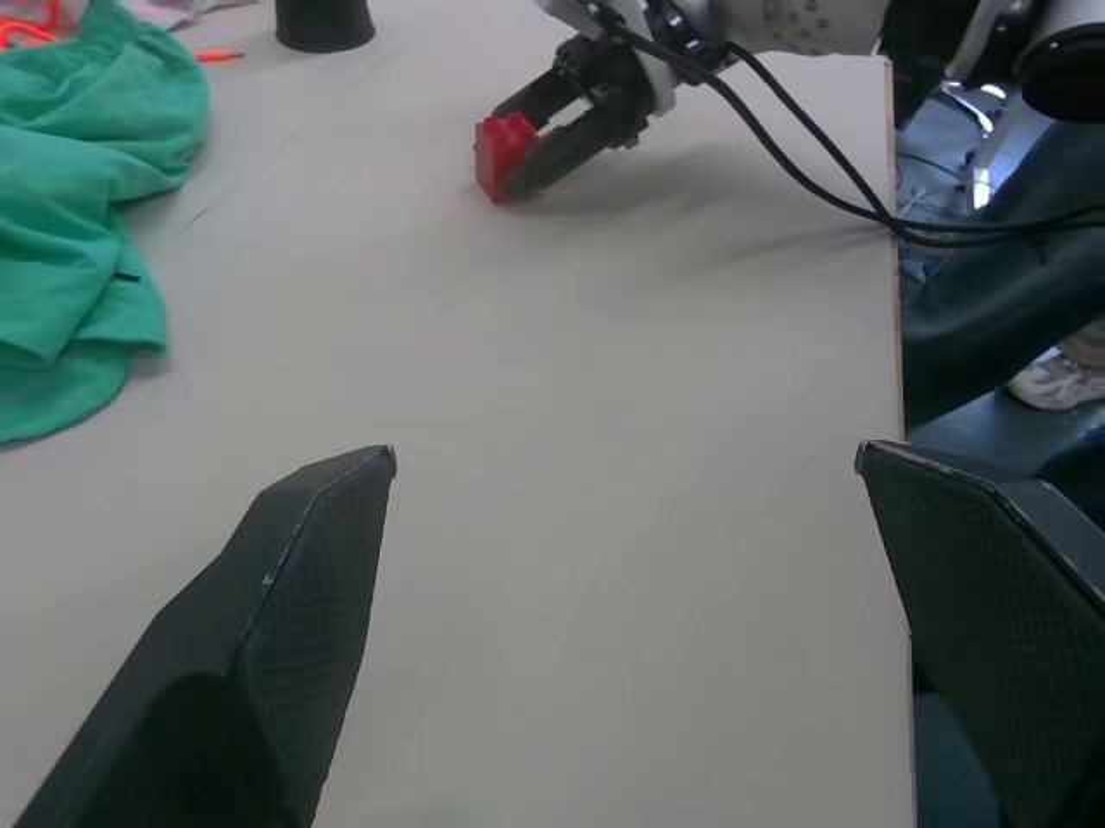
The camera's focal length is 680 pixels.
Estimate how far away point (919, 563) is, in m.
0.086
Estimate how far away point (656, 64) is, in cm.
34.8
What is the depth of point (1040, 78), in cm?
33.1
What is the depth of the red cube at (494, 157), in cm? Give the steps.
Real span ≈ 4.7 cm
Endpoints: (480, 185), (517, 113)
Span in pixels = √((517 - 480)² + (185 - 113)²) = 81 px
Distance = focal length × real span / span in pixels = 680 × 4.7 / 81 = 39.5 cm
